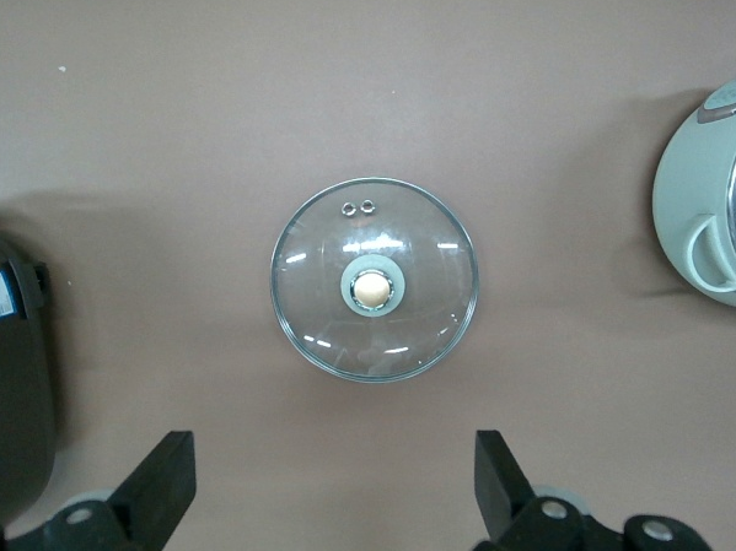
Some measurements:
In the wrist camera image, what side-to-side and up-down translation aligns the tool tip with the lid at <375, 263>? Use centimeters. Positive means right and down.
2, -3
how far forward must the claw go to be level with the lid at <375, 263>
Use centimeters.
36
